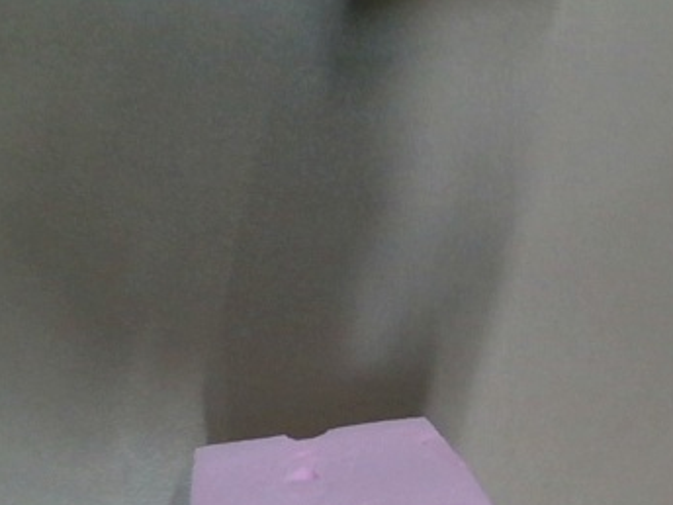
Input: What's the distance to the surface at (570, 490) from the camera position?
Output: ~224 mm.
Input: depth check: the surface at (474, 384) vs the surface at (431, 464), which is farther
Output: The surface at (474, 384).
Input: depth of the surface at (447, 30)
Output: ~217 mm.
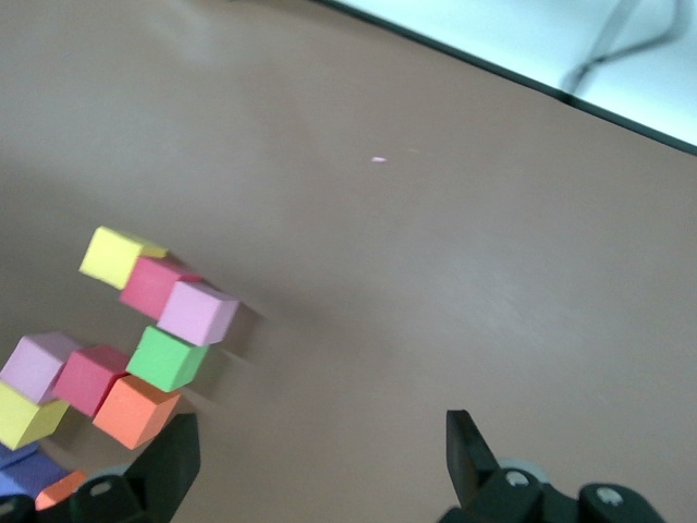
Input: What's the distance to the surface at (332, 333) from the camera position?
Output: ~532 mm.
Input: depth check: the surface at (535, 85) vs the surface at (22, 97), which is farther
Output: The surface at (22, 97).
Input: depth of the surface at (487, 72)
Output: ~527 mm.
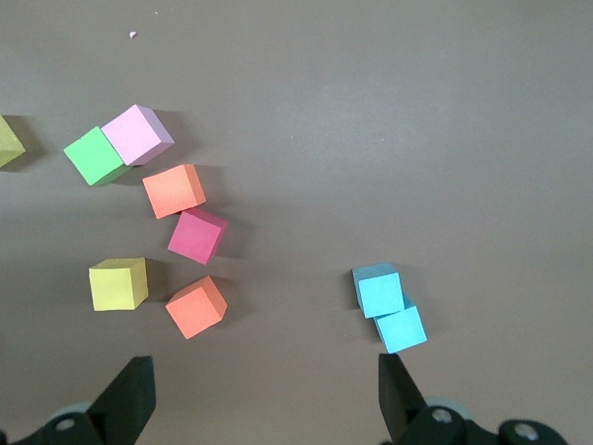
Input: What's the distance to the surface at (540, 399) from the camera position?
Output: ~645 mm.
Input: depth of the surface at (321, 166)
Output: ~579 mm.
